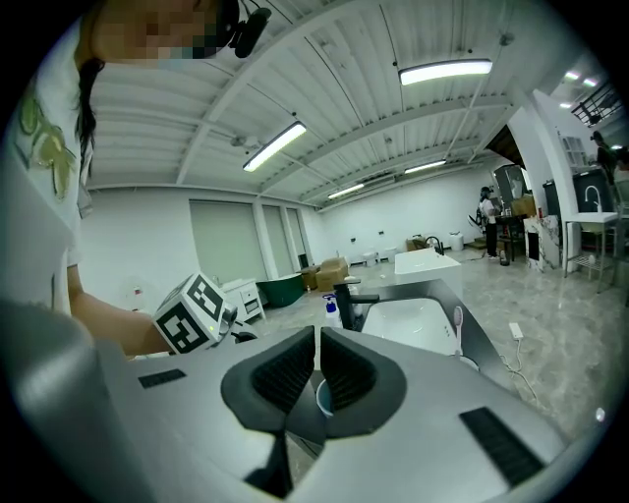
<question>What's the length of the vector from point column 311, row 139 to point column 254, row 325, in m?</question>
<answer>Approx. 3.559 meters.</answer>
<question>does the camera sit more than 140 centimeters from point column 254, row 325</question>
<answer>Yes.</answer>
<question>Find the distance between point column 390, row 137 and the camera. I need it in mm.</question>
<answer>Approx. 2447 millimeters.</answer>
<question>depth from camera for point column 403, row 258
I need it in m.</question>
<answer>Approx. 2.341 meters.</answer>
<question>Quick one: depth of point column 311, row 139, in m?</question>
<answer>Approx. 2.285 meters.</answer>
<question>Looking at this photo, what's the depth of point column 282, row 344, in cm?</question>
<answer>Approx. 8.1 centimeters.</answer>
